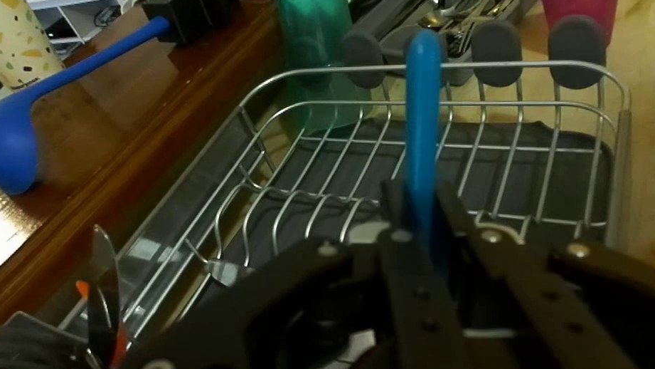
Is it more than 9.3 in from the camera to the spot at pixel (309, 11)? Return JSON.
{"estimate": true}

Checking: how far is the spot at pixel (88, 17) from my camera right now, in inches? Return JSON.
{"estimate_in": 117.4}

Which would the camera see as farther away: the spot at pixel (381, 334) or the spot at pixel (540, 37)? Return JSON.
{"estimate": "spot at pixel (540, 37)"}

